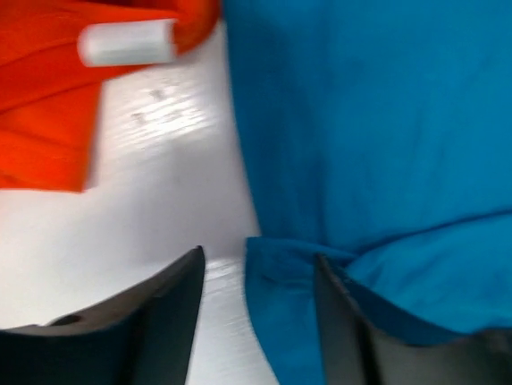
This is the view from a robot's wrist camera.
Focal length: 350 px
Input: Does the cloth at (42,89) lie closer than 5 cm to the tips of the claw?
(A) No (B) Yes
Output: A
